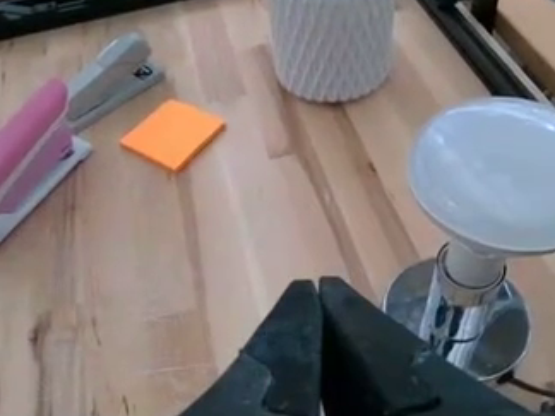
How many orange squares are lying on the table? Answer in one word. One
How much distance separates the camera from the socket at (458, 315)? 330 mm
How far are the socket at (458, 315) and the grey stapler at (108, 79) from each other? 412 mm
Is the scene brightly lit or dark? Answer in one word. Bright
Could you work out the distance between the pink stapler at (7, 170) and the bulb at (507, 172)? 385 mm
quick q: the cup at (331, 17) under 700 mm from the cam? (yes/no) Yes
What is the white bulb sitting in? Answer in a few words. A shiny metal lamp base
